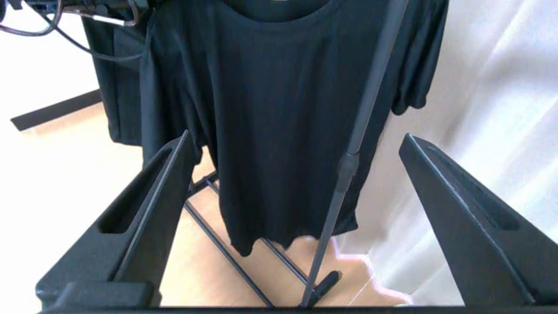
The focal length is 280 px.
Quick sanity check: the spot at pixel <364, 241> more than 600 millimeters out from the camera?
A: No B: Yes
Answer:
B: Yes
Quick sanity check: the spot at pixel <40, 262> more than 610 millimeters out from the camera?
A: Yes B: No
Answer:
A: Yes
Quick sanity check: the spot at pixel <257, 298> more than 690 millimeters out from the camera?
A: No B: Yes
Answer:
B: Yes
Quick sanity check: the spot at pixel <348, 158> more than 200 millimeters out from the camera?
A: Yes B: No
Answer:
A: Yes
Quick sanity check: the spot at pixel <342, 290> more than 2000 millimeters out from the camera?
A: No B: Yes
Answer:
A: No
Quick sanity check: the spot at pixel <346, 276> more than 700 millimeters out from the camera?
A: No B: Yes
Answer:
B: Yes
